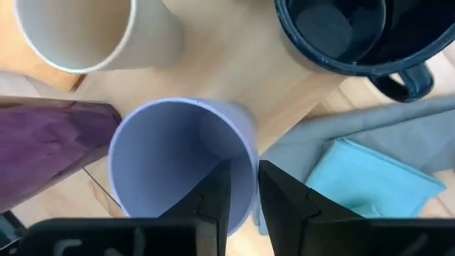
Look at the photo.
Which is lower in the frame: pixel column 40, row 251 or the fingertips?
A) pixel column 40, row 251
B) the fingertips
A) pixel column 40, row 251
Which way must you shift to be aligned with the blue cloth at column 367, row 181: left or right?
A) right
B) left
A) right
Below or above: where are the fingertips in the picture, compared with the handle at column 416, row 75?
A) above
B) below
B) below
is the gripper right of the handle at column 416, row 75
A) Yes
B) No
B) No
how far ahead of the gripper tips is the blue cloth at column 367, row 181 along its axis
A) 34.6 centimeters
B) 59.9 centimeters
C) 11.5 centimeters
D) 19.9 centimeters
C) 11.5 centimeters
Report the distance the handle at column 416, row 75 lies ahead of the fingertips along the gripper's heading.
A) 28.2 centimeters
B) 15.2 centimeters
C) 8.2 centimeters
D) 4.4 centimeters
D) 4.4 centimeters
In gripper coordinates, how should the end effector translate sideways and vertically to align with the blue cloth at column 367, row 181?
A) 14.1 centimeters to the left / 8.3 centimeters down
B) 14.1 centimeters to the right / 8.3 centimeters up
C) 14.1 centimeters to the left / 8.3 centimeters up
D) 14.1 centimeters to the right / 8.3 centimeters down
D) 14.1 centimeters to the right / 8.3 centimeters down
